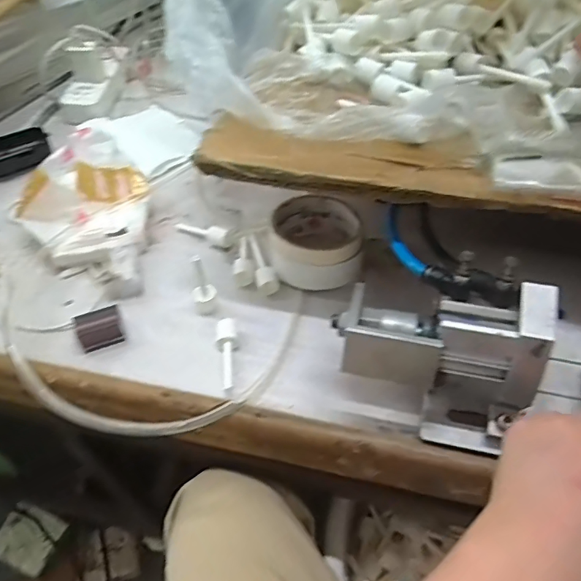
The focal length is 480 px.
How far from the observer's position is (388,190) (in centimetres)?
33.2

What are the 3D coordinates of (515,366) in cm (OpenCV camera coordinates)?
(14.2, 4.8, 30.5)

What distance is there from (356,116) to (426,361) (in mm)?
171

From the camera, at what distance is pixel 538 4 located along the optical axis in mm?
403

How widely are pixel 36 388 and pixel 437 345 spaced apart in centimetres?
27.5

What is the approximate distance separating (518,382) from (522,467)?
0.264ft

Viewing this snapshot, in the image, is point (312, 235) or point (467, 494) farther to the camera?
point (312, 235)

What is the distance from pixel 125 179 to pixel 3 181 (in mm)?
173

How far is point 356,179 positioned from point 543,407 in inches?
8.31

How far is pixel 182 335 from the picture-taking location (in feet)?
1.407

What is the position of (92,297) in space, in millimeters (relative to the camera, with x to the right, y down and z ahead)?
(-182, 6, 445)

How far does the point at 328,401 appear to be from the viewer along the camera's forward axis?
0.380 metres

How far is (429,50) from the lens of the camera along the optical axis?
38.9 cm

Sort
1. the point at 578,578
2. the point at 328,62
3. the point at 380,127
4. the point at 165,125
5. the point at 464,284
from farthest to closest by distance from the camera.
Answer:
the point at 165,125
the point at 328,62
the point at 380,127
the point at 464,284
the point at 578,578

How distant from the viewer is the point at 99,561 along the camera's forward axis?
0.910m

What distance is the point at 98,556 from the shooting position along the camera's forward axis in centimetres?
91.4

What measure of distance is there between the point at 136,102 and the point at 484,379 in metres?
0.594

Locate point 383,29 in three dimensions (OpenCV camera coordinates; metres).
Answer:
(0.078, -0.218, 0.404)

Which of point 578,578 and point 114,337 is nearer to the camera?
point 578,578

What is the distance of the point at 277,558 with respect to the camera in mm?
355

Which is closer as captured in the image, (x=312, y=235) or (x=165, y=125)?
(x=312, y=235)

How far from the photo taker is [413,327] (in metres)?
0.329

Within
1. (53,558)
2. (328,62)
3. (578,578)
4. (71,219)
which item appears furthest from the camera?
(53,558)
